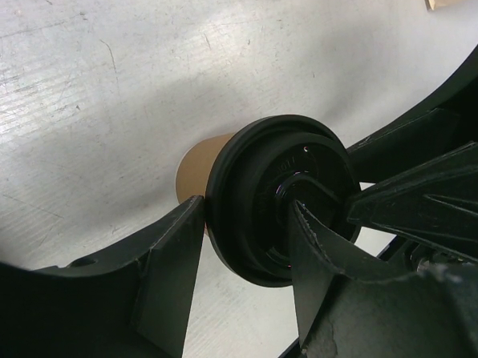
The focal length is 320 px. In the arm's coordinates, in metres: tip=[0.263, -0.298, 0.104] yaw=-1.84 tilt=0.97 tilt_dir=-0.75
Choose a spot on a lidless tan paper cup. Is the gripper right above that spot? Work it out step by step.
Lidless tan paper cup: pixel (195, 167)
Where the gripper would land: (244, 205)
Gap right in the picture ≈ 0.000 m
Gap up in the picture ≈ 0.015 m
Picture right, in the arm's axes = (cos(yaw), sin(yaw)) = (cos(-1.84), sin(-1.84)) = (-0.266, -0.964)
Picture up, in the arm's axes = (-sin(yaw), cos(yaw)) = (0.964, -0.266)
Move = gap right × picture right + gap up × picture up = 0.000 × (-0.266, -0.964) + 0.015 × (0.964, -0.266) = (0.014, -0.004) m
New position = tip + move = (0.263, -0.298) + (0.014, -0.004) = (0.277, -0.302) m
Length of the move = √(0.014² + (-0.004)²) = 0.015 m
Lined up (within 0.02 m)? 0.015 < 0.02, so yes
